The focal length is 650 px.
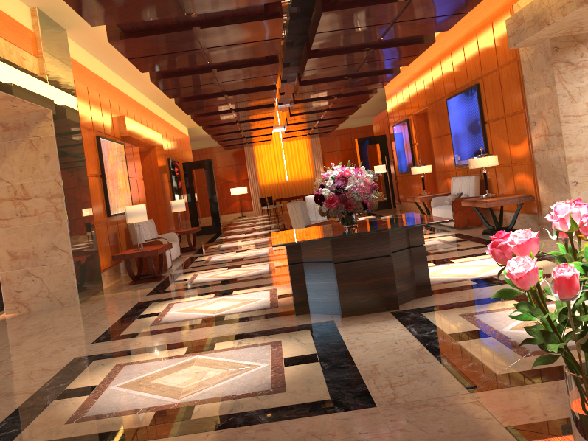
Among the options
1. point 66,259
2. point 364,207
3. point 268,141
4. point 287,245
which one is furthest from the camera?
point 268,141

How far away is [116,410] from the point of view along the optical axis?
4088 mm

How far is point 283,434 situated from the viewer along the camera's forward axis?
3.32 metres

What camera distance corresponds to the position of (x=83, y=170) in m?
10.2

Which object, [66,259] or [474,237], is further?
[474,237]

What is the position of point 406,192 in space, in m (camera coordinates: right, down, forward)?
(3.31, -0.82, 19.36)

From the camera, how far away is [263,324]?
238 inches

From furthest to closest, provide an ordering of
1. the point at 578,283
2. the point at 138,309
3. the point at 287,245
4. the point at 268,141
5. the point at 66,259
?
the point at 268,141 > the point at 66,259 > the point at 138,309 > the point at 287,245 > the point at 578,283

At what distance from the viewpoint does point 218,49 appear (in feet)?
30.0

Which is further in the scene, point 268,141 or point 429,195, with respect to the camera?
point 268,141

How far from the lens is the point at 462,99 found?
41.6 feet

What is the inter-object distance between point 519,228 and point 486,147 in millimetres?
1740

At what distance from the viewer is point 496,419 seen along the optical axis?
10.3 feet

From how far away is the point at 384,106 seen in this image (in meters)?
29.4

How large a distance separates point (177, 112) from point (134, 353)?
16.8m

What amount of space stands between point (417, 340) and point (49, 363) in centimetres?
315

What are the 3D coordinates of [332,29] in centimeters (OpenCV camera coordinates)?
(53, -263, 892)

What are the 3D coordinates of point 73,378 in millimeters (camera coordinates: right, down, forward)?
(-1688, 1209, 5022)

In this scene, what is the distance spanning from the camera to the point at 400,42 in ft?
35.6

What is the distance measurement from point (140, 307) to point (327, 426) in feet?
16.8

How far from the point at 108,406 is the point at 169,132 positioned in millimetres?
17533

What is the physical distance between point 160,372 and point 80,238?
5.21 m

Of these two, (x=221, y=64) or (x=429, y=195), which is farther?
(x=429, y=195)
